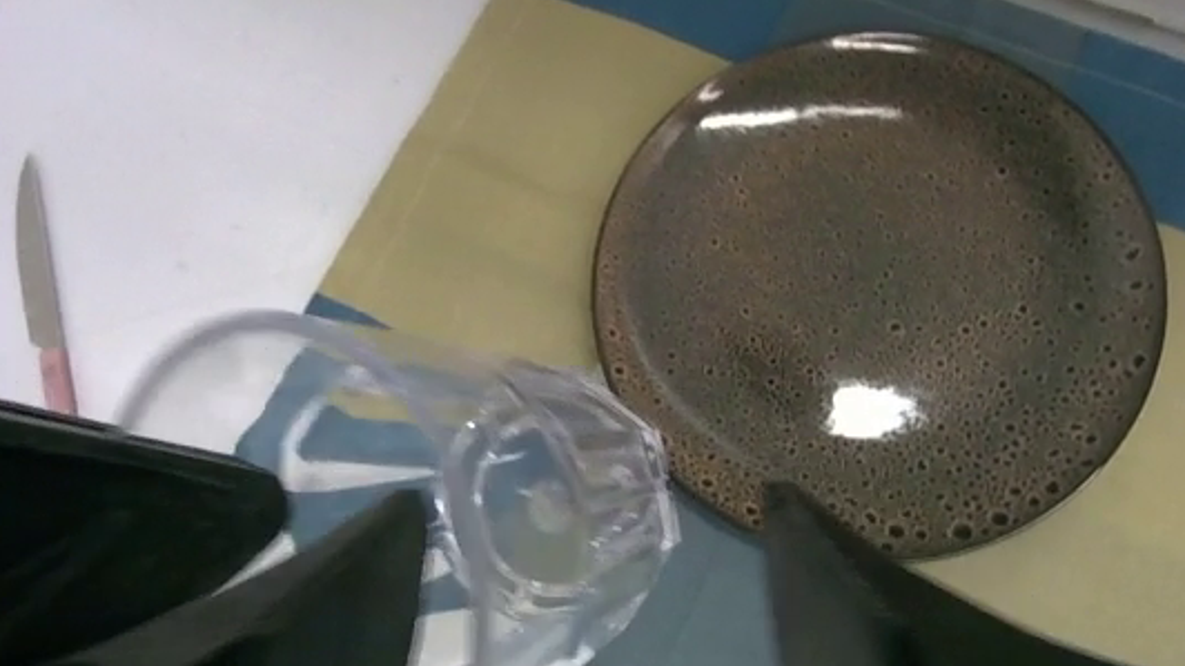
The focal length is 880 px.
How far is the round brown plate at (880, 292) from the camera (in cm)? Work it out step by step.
True size ≈ 24.0 cm
Opposite edges: (603, 231), (1159, 349)
Size in pixels = √((1159 - 603)² + (349 - 231)²) = 568 px
Depth = focal length · true size / size in pixels = 880 · 24.0 / 568 = 37.2 cm
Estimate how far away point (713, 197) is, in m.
0.413
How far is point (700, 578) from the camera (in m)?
0.384
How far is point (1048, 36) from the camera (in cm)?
41.3
